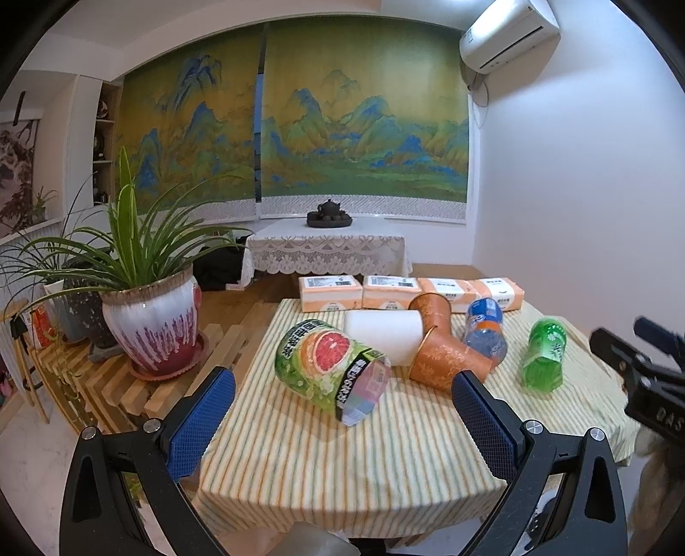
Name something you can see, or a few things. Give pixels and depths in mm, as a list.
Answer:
- blue-orange cup [483, 329]: 311 mm
- potted plant [149, 325]: 260 mm
- green cup [543, 355]: 253 mm
- white cup [385, 334]: 308 mm
- grapefruit-print cup [330, 369]: 229 mm
- striped tablecloth [343, 461]: 206 mm

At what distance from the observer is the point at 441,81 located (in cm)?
134.9

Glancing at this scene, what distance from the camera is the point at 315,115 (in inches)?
58.34

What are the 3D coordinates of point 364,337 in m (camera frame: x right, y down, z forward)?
(0.024, 0.055, 0.308)

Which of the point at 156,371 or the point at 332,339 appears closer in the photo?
the point at 332,339

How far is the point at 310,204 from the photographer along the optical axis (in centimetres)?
172.7

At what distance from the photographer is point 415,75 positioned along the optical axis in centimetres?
134.5

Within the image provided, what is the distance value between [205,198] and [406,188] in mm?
1450

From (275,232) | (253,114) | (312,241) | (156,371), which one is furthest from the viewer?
(253,114)

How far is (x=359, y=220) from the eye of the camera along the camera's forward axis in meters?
1.57

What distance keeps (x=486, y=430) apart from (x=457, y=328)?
381 millimetres

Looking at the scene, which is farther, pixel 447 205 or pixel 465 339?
pixel 447 205

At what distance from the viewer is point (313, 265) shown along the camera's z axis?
1.17m

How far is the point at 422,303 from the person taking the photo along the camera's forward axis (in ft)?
1.25

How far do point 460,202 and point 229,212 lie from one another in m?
1.67

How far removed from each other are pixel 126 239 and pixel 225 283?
1234mm

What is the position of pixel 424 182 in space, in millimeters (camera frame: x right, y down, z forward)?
(558, -751, 1661)

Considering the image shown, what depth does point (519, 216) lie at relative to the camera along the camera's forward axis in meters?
1.21
